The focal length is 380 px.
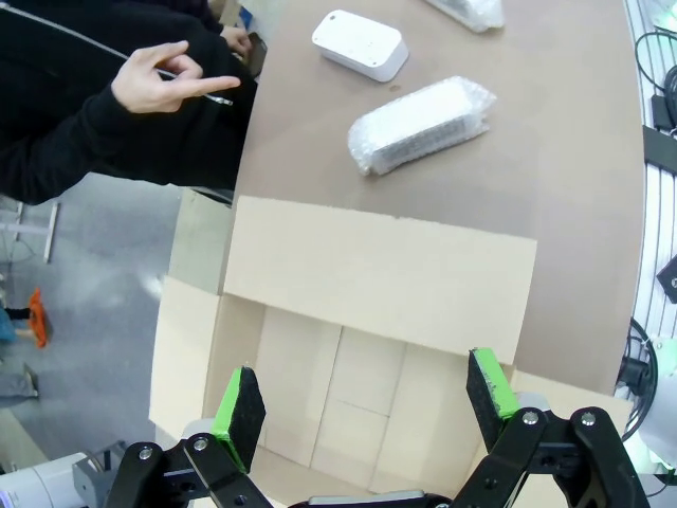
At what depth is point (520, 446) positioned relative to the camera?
0.259 feet

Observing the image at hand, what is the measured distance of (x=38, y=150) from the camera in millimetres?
452

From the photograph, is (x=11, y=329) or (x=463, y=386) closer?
(x=463, y=386)

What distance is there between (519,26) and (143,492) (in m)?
0.618

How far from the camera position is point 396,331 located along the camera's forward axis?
377mm

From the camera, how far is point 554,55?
0.418 metres

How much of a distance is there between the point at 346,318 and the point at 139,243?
1920 millimetres

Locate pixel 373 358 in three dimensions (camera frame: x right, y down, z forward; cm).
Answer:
(4.7, 13.0, 48.8)

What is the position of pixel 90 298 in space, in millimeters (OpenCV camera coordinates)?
(-1611, 264, 2129)

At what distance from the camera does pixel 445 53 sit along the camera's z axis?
47.9 centimetres

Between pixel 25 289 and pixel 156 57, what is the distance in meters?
3.398

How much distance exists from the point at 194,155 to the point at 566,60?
66.7 cm

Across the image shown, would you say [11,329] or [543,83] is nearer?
[543,83]

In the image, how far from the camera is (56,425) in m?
2.337

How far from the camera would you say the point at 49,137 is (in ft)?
1.490

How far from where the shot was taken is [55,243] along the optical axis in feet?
7.839

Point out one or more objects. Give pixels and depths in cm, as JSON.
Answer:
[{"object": "bubble-wrapped clock", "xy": [423, 121], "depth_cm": 41.1}]

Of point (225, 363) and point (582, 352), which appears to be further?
point (225, 363)
